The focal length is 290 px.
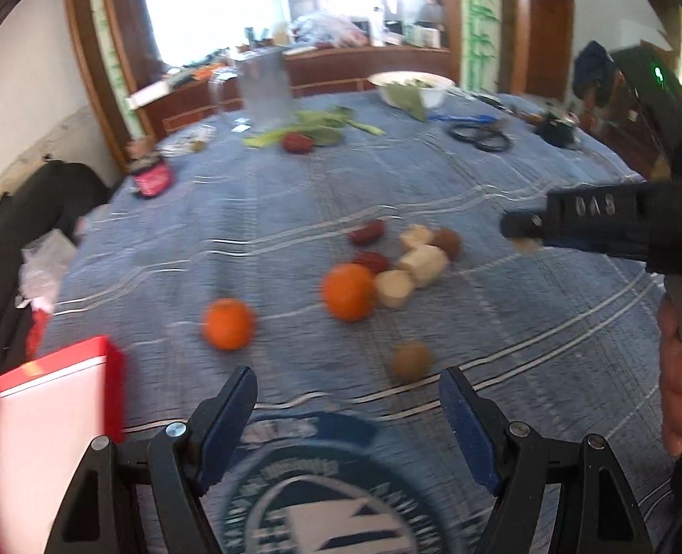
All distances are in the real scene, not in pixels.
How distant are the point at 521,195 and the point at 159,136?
132.3 centimetres

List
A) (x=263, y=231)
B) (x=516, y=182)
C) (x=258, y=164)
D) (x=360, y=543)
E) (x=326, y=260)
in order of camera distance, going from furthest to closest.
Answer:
(x=258, y=164), (x=516, y=182), (x=263, y=231), (x=326, y=260), (x=360, y=543)

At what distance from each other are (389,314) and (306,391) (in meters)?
0.07

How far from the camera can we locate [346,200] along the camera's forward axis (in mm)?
279

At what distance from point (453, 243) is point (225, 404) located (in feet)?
0.61

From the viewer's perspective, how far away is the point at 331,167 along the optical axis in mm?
327

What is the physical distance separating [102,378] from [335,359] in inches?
6.56

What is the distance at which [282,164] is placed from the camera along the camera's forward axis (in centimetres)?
34.8

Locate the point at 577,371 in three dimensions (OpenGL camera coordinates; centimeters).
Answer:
(15.8, -6.1, -14.1)

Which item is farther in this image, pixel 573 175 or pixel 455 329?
pixel 573 175

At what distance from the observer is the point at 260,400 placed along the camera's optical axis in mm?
152

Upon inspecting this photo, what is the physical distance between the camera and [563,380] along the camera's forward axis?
141 millimetres

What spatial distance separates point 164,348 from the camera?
18.9 cm

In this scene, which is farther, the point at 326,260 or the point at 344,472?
the point at 326,260

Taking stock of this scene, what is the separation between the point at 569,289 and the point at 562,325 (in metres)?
0.04

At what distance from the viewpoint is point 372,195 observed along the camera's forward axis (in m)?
0.28

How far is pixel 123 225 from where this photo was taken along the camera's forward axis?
1.041ft

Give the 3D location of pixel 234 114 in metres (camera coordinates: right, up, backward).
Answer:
(-0.236, 0.360, -0.547)

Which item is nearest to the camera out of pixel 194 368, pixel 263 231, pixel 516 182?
pixel 194 368

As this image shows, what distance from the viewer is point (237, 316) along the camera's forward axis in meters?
0.17

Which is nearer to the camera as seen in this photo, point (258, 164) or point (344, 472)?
point (344, 472)

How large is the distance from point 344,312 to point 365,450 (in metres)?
0.08

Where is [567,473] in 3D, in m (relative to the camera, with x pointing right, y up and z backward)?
(0.063, -0.054, -0.048)
